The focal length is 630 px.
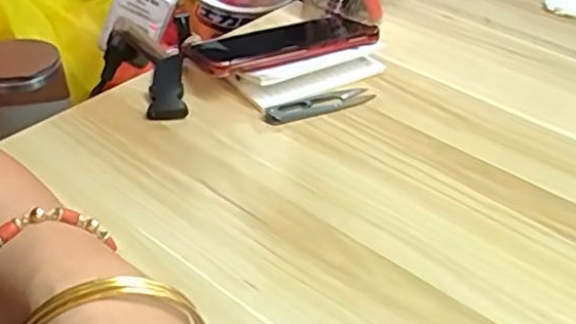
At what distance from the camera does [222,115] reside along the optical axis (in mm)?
516

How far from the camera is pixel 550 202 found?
0.47m

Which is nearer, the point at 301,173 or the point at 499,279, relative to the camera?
the point at 499,279

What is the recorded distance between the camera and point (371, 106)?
1.777ft

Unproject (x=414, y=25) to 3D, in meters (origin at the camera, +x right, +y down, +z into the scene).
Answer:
(0.132, -0.144, 0.669)

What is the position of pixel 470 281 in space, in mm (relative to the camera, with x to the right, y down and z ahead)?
(114, 74, 401)

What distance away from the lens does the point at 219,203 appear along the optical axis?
43.4 cm

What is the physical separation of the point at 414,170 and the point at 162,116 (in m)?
0.20

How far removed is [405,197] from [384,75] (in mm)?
163

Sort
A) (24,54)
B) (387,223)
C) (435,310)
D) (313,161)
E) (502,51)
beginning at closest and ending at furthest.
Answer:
1. (435,310)
2. (387,223)
3. (313,161)
4. (502,51)
5. (24,54)

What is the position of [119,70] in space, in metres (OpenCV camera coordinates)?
(-0.179, -0.098, 0.664)

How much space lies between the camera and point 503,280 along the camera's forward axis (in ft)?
1.33

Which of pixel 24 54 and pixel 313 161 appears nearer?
pixel 313 161

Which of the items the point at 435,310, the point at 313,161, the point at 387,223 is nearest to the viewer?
the point at 435,310

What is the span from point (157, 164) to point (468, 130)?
254mm

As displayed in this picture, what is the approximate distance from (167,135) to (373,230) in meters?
0.18

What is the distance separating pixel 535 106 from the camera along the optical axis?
0.56 metres

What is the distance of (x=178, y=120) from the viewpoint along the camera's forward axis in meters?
0.50

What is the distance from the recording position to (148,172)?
1.486 feet

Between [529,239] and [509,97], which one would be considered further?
[509,97]

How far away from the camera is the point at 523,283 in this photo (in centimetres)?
40.4

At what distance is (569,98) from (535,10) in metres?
0.17

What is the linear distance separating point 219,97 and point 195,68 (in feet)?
0.16
